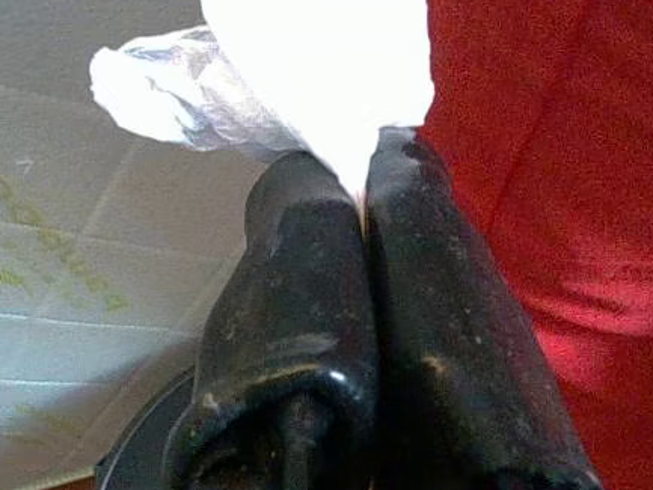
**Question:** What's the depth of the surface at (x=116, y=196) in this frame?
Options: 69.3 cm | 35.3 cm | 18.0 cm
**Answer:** 35.3 cm

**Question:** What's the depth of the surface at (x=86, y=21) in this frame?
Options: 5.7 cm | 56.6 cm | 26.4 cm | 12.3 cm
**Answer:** 26.4 cm

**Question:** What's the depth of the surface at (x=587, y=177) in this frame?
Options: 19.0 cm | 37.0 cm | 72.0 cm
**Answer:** 19.0 cm

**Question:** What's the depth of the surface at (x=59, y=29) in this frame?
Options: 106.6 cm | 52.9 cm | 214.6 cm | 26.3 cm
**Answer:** 26.3 cm

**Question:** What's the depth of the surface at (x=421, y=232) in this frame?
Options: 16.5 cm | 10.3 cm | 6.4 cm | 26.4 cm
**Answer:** 6.4 cm

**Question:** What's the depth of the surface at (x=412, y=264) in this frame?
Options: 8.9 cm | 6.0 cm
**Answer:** 6.0 cm

